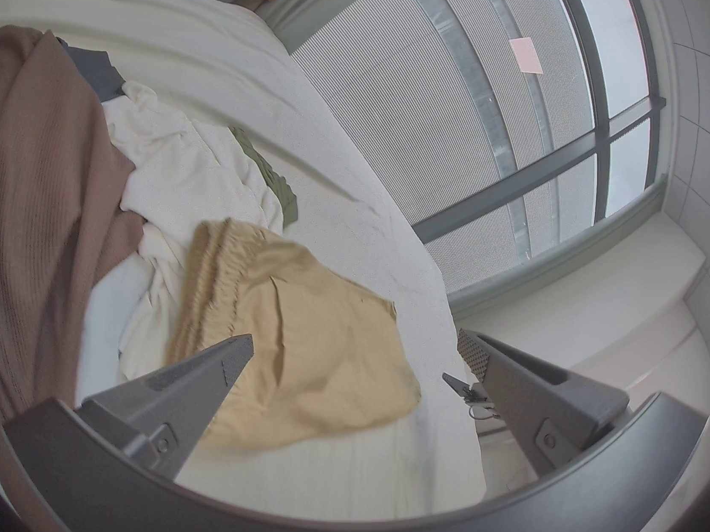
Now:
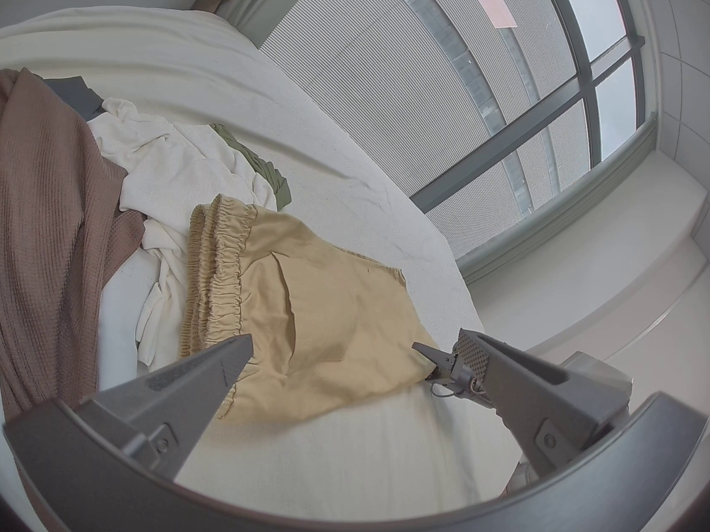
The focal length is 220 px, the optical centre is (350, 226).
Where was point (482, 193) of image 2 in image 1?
[483, 233]
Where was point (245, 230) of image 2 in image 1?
[249, 257]
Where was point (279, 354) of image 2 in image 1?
[263, 384]
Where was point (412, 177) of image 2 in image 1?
[417, 206]
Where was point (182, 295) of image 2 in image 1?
[173, 311]
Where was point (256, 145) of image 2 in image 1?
[272, 155]
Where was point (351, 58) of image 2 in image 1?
[378, 80]
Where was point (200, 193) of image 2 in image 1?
[208, 205]
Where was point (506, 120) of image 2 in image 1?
[517, 164]
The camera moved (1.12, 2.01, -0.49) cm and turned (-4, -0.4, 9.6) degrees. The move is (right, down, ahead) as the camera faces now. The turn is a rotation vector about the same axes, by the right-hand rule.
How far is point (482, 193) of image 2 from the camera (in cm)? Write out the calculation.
Same point in image 1: (483, 233)
Lens distortion: too large to triangulate
Depth ≈ 143.6 cm
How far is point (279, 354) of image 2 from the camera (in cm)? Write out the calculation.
Same point in image 1: (263, 384)
Lens distortion: too large to triangulate
Depth ≈ 15.6 cm
